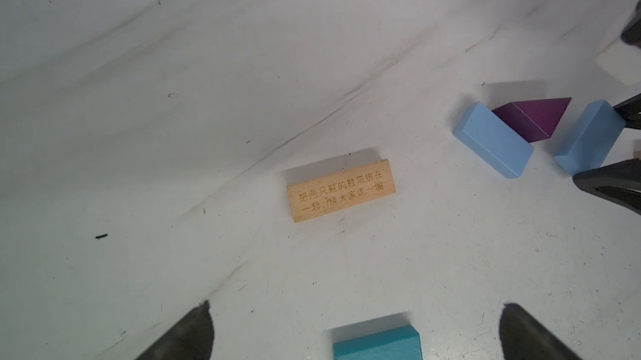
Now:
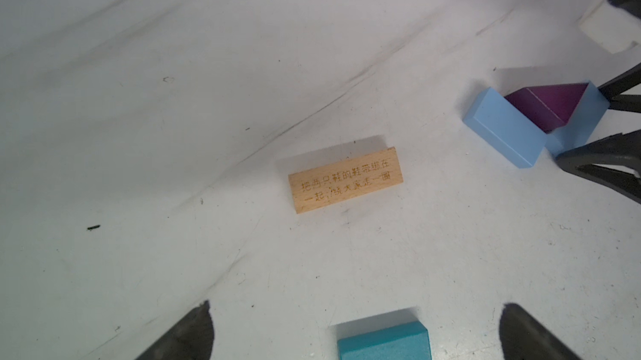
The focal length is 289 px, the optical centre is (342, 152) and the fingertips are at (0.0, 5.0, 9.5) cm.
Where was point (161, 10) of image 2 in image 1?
[167, 29]
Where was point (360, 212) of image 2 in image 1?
[355, 221]
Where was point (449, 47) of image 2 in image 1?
[440, 63]
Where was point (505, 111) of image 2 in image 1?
[493, 124]
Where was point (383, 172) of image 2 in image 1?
[377, 183]
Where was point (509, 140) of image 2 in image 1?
[497, 152]
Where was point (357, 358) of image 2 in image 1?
out of view
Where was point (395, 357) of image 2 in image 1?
[388, 359]
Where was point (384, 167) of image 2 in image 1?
[378, 178]
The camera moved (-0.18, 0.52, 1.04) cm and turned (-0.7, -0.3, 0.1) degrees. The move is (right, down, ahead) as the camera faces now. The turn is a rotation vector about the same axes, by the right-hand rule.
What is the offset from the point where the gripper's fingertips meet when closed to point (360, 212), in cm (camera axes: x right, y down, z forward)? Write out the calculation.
Match in image 1: (355, 221)
Lens distortion: small
Corrected for the turn = (355, 221) rotated by (0.7, 0.3, -0.1) degrees = (357, 217)
Disparity in y = 217 - 212 = 5 px, too small to triangulate
Depth by eye ≈ 20.2 cm
Right of the camera ≈ 1.2 cm
Down from the camera ≈ 4.0 cm
From the fingertips = (right, down, depth) - fingertips = (1.2, 4.0, 20.2) - (0.0, 5.0, 9.5) = (1.2, -1.0, 10.7) cm
Between the fingers? no
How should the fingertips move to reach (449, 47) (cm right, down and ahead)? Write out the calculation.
Match in image 1: (440, 63)
Lens distortion: small, but non-square pixels can throw off triangulation
Depth by eye ≈ 22.8 cm
Right of the camera ≈ 8.4 cm
Down from the camera ≈ -7.8 cm
From the fingertips = (right, down, depth) - fingertips = (8.4, -7.8, 22.8) - (0.0, 5.0, 9.5) = (8.4, -12.8, 13.3) cm
Between the fingers? no
